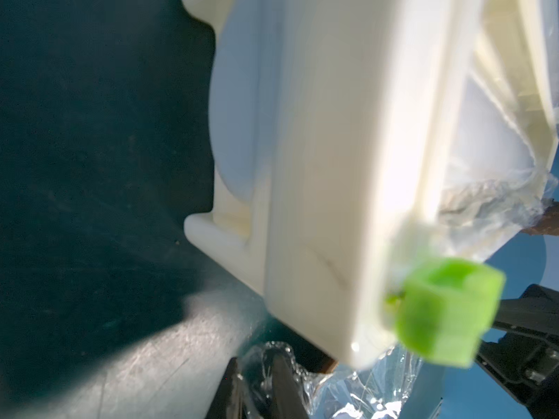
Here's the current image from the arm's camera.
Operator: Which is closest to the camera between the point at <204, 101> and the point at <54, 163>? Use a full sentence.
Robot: Between the point at <204, 101> and the point at <54, 163>, the one more in the foreground is the point at <54, 163>.
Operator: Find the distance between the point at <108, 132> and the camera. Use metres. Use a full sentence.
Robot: The z-distance from the camera to the point at <108, 132> is 0.070 m.
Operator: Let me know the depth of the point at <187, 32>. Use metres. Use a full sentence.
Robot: In camera coordinates, the point at <187, 32> has a depth of 0.081 m.
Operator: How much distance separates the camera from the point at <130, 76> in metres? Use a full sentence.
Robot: The scene depth at the point at <130, 76> is 0.072 m.
